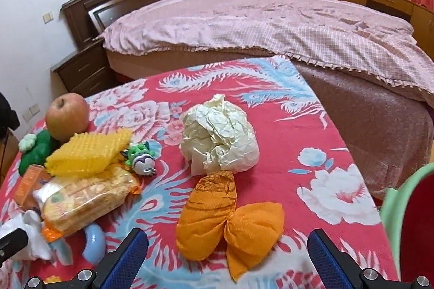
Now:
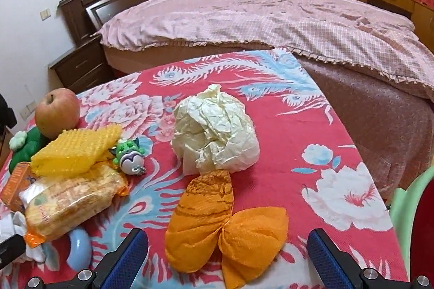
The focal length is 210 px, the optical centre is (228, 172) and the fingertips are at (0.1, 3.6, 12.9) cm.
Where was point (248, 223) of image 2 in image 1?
[249, 216]
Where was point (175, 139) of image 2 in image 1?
[183, 143]
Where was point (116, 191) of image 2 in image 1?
[129, 190]
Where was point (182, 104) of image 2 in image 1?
[190, 112]
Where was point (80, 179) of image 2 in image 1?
[95, 179]
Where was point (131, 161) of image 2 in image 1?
[143, 163]
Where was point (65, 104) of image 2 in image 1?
[75, 109]
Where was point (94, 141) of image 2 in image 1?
[107, 144]
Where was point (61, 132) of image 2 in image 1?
[72, 135]
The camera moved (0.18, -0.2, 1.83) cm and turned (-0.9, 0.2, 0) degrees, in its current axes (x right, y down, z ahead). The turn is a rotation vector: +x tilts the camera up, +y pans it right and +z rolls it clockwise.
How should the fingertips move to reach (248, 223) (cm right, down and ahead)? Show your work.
In image 1: (249, 216)
Lens distortion: small
With the camera's turn undone = (249, 216) rotated by (0.9, -0.2, 0) degrees = (248, 213)
Disparity in y = 213 - 223 = -10 px
Pixels from centre = 213 - 172 = 41 px
Depth = (focal length * move down - pixels from centre * move ahead) / disparity = (210 * (-0.2) - 41 * 1.83) / (-10) = (-42 - 75.03) / (-10) = -117.03 / (-10) = 11.7 cm
Right of the camera = (x - centre x) * depth / focal length = (248 - 228) * 11.7 / 210 = 1.1 cm
Down from the camera = (y - centre y) * depth / focal length = (223 - 172) * 11.7 / 210 = 2.8 cm
Offset = (right, down, depth) - fingertips = (1.1, 2.8, 11.7) - (0.1, 3.6, 12.9) = (1.0, -0.8, -1.2) cm
Is that point where the fingertips would close? maybe
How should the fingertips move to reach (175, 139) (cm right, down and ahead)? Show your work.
In image 1: (183, 143)
Lens distortion: small
With the camera's turn undone = (183, 143) rotated by (0.9, -0.2, 0) degrees = (182, 140)
Disparity in x = 182 - 175 = 7 px, too small to triangulate
Estimated depth ~ 14.6 cm
Right of the camera ~ -3.9 cm
Down from the camera ~ -2.4 cm
Offset = (right, down, depth) - fingertips = (-3.9, -2.4, 14.6) - (0.1, 3.6, 12.9) = (-4.0, -6.0, 1.7) cm
Is that point where the fingertips would close? no
